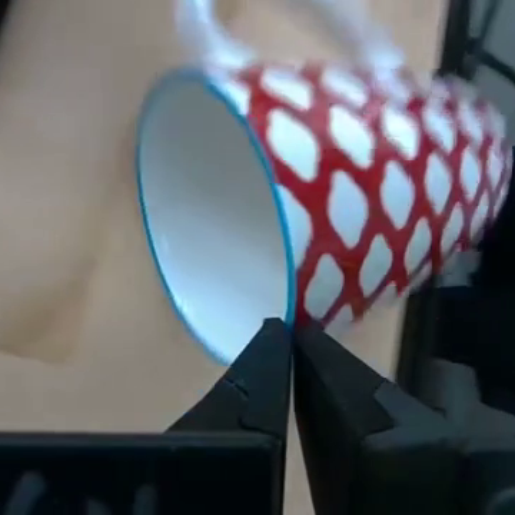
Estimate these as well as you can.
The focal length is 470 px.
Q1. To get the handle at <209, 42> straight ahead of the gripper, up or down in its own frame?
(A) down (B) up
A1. B

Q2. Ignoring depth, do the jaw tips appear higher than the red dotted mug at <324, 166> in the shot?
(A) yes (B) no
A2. B

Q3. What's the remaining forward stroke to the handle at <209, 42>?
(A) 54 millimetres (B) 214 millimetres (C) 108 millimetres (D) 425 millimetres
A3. C

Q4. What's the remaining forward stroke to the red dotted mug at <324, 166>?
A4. 10 millimetres

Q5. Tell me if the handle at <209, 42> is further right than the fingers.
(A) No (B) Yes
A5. A

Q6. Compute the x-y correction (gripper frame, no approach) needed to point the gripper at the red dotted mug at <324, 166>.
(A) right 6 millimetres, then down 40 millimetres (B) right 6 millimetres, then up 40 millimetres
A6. B

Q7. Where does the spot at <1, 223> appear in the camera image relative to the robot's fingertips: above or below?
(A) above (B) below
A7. A

